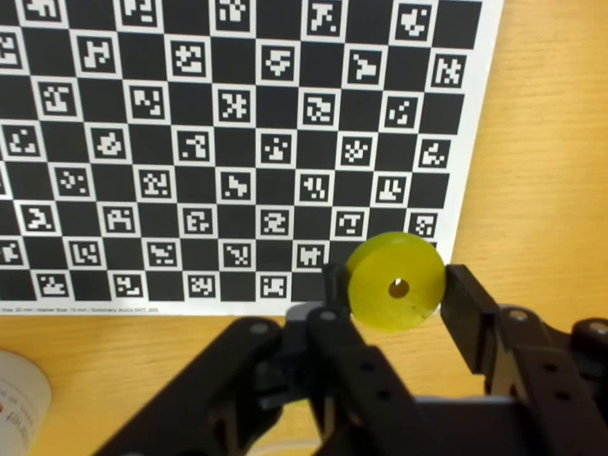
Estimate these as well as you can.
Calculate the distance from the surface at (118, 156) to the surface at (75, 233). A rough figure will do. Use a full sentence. The distance of the surface at (118, 156) from the surface at (75, 233) is about 50mm.
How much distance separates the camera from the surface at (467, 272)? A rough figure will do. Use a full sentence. Looking through the camera, the surface at (467, 272) is about 156mm away.
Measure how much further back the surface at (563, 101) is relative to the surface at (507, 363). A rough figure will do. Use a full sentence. The extra depth of the surface at (563, 101) over the surface at (507, 363) is 136mm.
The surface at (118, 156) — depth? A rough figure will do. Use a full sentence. The surface at (118, 156) sits 227mm from the camera.
